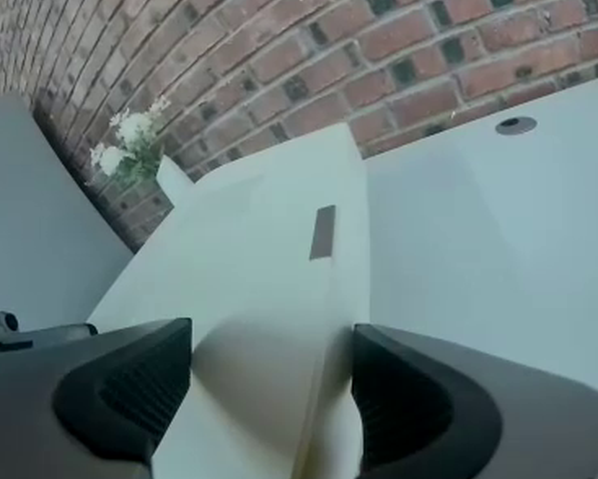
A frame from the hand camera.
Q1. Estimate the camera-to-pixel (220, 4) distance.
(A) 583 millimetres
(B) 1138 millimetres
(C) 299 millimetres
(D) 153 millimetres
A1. C

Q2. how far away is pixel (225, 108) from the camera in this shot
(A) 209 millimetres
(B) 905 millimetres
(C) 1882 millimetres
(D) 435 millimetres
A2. D

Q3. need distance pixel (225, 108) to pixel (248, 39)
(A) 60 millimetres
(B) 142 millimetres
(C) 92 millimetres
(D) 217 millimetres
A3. B

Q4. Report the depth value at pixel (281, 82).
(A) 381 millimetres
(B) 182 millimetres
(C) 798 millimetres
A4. A

